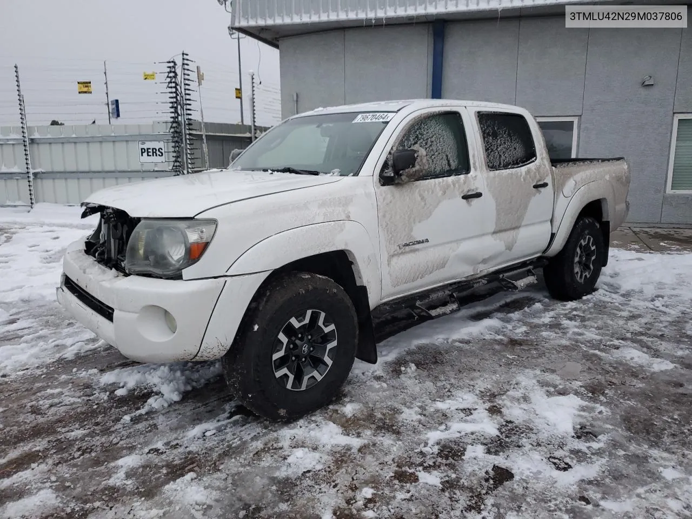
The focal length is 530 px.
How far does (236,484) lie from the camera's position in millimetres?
2510

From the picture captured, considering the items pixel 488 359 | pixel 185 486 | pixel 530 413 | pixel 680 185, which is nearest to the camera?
pixel 185 486

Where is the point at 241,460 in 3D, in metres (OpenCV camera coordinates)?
(-0.54, 1.03, 2.70)

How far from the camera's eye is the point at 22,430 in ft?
9.97

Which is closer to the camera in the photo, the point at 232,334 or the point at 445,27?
the point at 232,334

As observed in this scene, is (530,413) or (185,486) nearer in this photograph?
(185,486)

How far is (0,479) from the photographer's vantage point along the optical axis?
101 inches

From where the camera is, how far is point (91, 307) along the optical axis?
3008 millimetres

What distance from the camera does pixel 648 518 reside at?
227 centimetres

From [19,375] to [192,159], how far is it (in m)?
8.45

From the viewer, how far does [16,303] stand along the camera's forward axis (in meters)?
5.42

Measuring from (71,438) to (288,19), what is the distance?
9129 millimetres

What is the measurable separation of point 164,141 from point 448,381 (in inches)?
395

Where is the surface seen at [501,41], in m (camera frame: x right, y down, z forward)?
(2.96, -4.13, 9.97)

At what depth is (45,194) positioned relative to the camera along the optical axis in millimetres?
12727

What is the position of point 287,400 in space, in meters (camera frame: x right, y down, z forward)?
(-0.33, 0.80, 2.97)

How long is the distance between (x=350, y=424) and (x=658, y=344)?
2.79m

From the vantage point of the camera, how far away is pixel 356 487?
2.49m

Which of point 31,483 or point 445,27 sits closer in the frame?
point 31,483

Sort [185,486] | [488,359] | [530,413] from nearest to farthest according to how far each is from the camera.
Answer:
1. [185,486]
2. [530,413]
3. [488,359]

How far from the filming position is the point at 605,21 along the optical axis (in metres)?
9.45

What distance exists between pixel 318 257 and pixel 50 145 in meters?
11.8

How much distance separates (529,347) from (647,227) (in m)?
7.20
